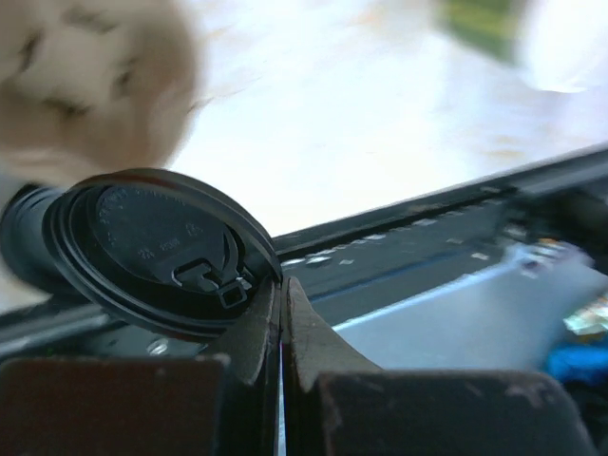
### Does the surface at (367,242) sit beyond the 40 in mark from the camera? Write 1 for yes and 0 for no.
0

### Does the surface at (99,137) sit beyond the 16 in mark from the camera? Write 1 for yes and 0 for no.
0

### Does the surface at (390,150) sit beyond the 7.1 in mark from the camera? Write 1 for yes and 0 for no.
1

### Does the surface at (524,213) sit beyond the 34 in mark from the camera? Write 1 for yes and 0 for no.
0

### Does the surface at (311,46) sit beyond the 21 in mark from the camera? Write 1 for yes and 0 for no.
0

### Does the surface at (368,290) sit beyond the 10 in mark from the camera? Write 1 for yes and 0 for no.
1

